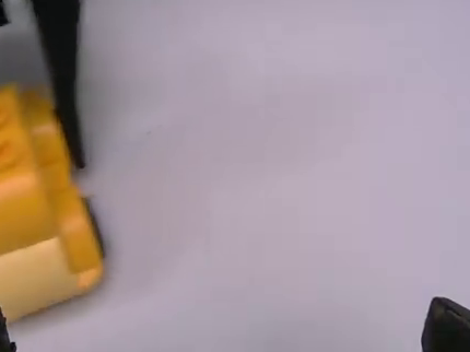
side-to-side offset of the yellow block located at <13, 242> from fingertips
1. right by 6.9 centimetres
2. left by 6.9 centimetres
2.
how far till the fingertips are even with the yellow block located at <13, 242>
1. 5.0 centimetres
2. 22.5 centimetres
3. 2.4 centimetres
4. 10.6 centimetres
1.
